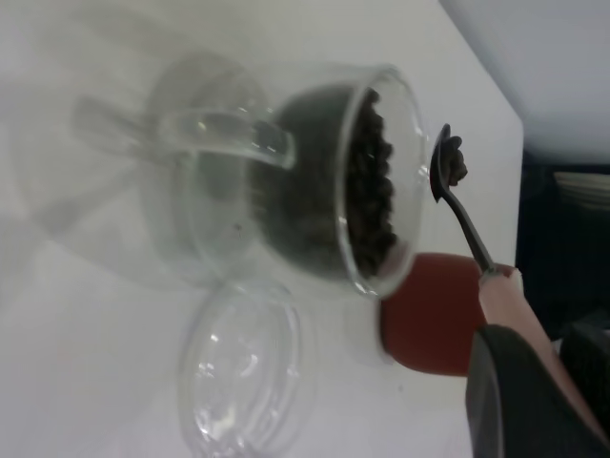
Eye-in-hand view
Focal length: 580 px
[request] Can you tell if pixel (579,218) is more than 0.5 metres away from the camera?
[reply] yes
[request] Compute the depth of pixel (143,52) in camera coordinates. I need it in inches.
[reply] From the viewpoint of this photo, pixel (143,52) is 9.1 inches away.
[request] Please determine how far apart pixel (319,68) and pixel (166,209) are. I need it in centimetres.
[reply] The 3D distance between pixel (319,68) and pixel (166,209) comes to 15.6 centimetres.
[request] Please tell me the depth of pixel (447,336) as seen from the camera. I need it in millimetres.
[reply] Pixel (447,336) has a depth from the camera of 404 millimetres.
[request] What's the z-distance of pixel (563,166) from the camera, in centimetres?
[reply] In camera coordinates, pixel (563,166) has a depth of 122.2 centimetres.
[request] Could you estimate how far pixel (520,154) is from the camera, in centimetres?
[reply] The depth of pixel (520,154) is 96.4 centimetres.
